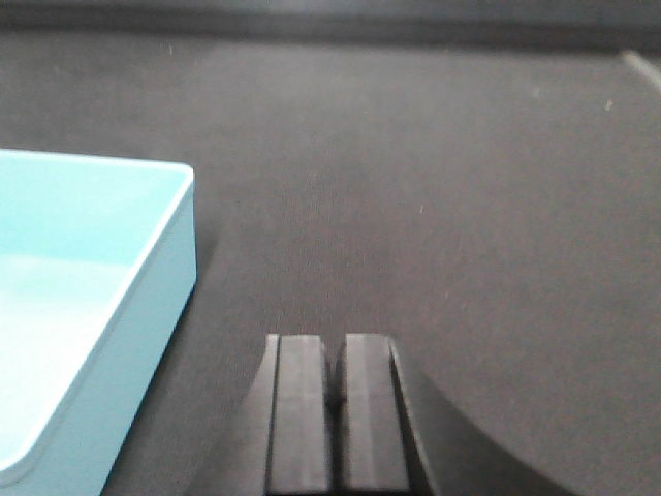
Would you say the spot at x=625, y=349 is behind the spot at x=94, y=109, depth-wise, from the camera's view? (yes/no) no
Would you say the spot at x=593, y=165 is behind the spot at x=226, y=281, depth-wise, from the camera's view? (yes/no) yes
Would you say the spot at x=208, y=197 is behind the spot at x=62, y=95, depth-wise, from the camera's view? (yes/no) no
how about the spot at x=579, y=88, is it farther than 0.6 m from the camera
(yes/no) yes
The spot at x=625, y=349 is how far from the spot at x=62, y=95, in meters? 0.735 m
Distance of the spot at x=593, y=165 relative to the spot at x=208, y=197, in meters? 0.435 m
